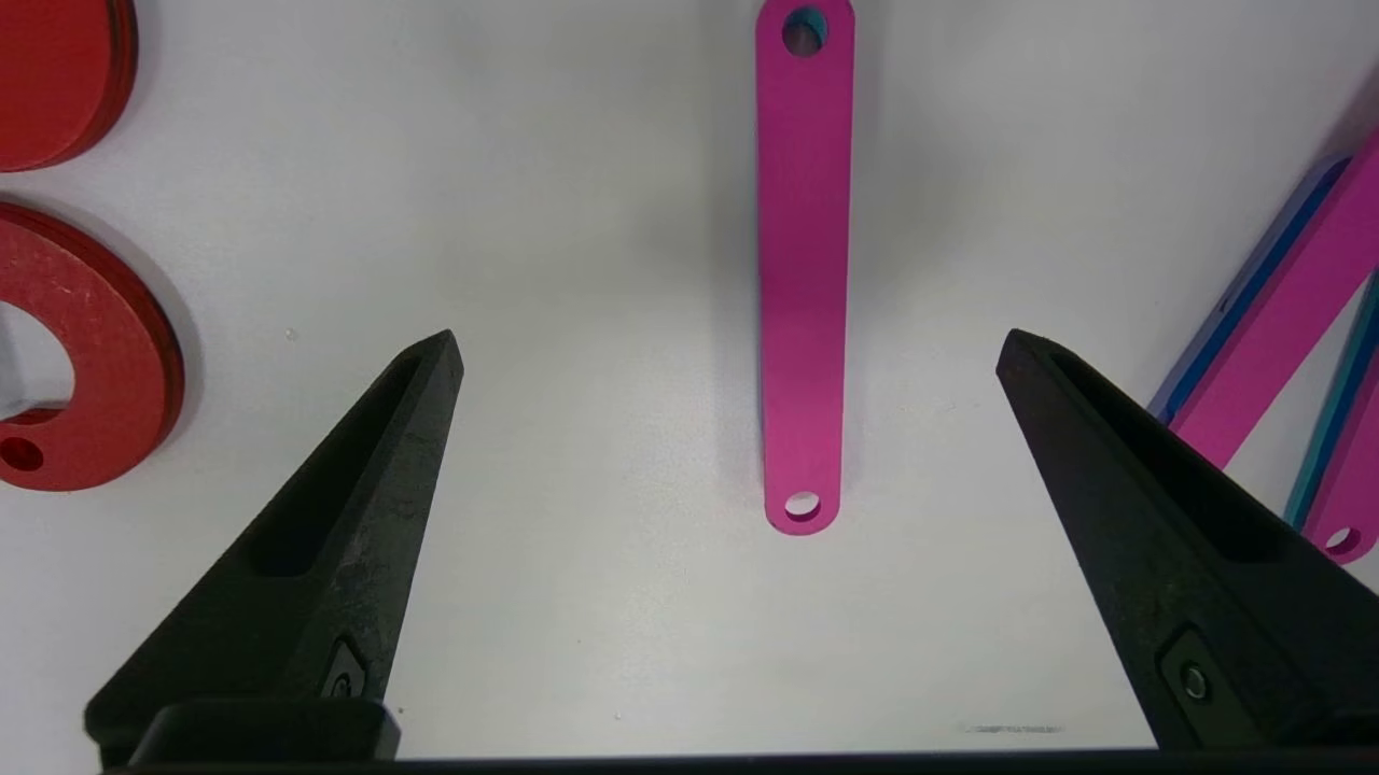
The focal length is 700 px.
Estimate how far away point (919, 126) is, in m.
0.16
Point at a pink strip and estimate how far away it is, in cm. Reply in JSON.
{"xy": [802, 82], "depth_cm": 14.3}
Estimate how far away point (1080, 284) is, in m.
0.17
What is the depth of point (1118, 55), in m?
0.15
